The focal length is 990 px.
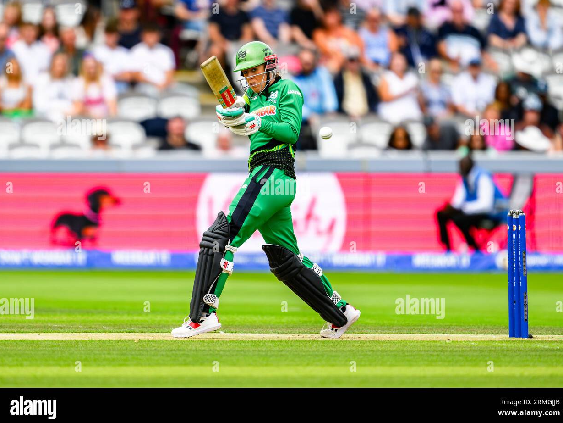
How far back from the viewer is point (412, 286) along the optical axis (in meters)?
14.7

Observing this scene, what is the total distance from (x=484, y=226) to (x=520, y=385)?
10.9m

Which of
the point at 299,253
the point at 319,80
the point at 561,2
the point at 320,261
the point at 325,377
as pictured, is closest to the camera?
the point at 325,377

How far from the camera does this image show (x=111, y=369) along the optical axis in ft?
23.6

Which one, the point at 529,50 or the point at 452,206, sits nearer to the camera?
the point at 452,206

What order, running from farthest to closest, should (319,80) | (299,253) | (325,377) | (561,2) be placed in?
(561,2) → (319,80) → (299,253) → (325,377)

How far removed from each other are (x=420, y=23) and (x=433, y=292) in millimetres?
9995

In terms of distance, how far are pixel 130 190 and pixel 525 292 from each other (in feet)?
32.5

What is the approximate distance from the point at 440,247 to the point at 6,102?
30.5ft

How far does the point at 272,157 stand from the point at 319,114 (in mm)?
11648

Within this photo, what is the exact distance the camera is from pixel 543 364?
7.58 m

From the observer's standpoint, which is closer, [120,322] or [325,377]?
[325,377]

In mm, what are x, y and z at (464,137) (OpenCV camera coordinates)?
(3444, -1390, 18673)

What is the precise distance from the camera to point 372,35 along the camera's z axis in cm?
2192

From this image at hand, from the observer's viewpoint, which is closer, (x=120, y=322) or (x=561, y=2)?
(x=120, y=322)

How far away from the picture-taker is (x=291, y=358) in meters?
7.78

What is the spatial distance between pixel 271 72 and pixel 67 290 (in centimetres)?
616

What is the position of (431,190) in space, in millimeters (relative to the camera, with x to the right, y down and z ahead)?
(2622, -373, 17396)

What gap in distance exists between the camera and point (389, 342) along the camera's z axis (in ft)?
28.9

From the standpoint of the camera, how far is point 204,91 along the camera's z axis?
72.9 feet

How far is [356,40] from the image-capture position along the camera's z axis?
865 inches

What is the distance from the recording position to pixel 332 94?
20475 mm

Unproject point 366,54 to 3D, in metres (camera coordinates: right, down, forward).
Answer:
(1.87, -3.45, 21.94)
